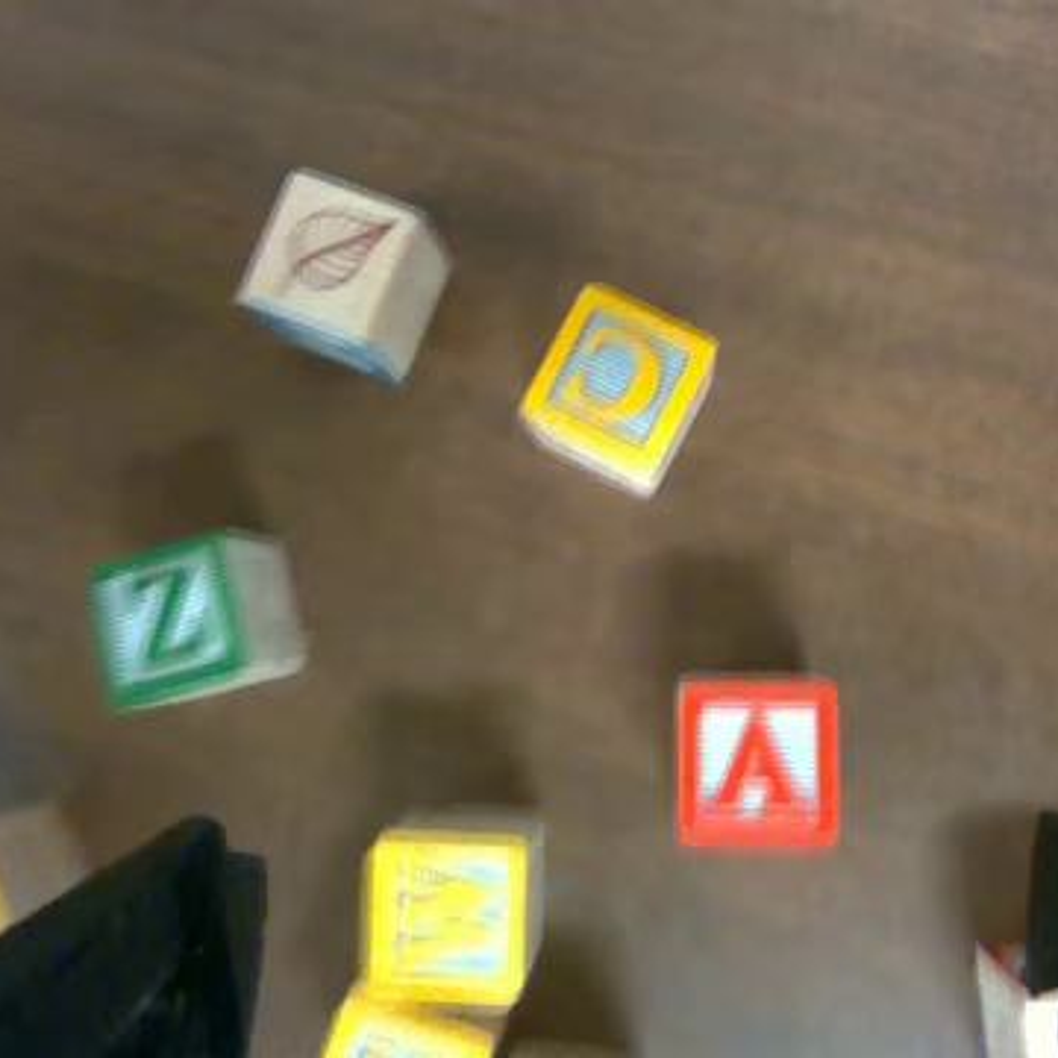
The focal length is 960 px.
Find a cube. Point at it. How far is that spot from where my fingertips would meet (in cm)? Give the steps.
Where the fingertips would meet: pixel (592, 876), depth ≈ 9.5 cm
Cube: pixel (195, 603), depth ≈ 19.7 cm
Ahead = object depth - fingertip depth = 19.7 - 9.5 = 10.2 cm
Right of the fingertips ≈ -8.2 cm
Down from the fingertips ≈ -1.9 cm
Straight-line distance = sqrt(ahead^2 + right^2 + down^2) = sqrt(10.2^2 + (-8.2)^2 + (-1.9)^2) = 13.2 cm
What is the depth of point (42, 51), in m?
0.250
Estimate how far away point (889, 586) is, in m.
0.219
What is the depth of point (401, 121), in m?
0.240
